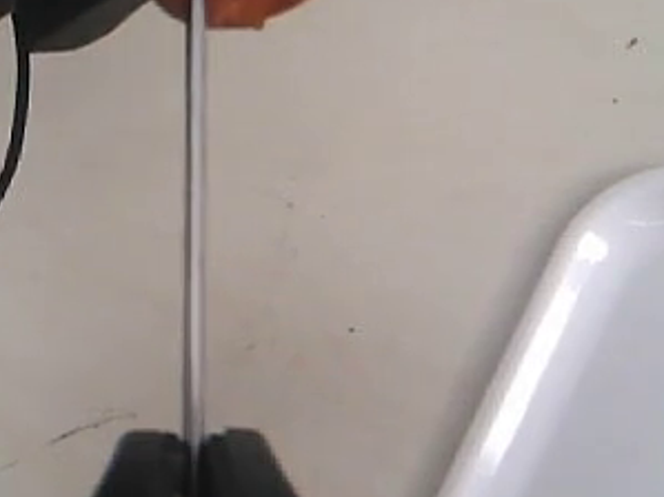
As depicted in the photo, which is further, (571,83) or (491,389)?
(571,83)

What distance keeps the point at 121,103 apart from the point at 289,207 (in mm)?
181

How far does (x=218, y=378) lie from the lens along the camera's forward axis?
42.2 centimetres

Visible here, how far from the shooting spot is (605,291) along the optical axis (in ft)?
1.028

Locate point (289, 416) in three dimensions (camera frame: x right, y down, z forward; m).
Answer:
(-0.015, 0.058, 0.386)

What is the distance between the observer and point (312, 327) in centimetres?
39.6

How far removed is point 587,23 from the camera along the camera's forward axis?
363mm

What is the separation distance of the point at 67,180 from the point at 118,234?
0.263ft

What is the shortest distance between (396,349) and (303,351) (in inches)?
1.74

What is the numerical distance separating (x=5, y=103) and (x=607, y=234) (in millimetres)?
488

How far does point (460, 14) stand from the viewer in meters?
0.407

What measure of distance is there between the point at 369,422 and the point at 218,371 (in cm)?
8.6

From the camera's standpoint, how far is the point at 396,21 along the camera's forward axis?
0.432m

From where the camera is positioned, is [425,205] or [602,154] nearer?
[602,154]

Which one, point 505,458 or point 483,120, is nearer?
point 505,458

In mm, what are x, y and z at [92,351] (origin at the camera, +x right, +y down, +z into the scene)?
(-110, 48, 496)

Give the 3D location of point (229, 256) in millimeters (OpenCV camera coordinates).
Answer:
(-42, 3, 449)

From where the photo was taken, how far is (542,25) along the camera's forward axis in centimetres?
37.6

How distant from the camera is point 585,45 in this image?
0.359 meters

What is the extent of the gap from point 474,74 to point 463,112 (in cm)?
1.5

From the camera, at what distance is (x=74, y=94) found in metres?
0.621

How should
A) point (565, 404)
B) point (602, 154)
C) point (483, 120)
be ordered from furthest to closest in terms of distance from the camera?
point (483, 120) → point (602, 154) → point (565, 404)

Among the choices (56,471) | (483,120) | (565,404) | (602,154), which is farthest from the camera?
(56,471)
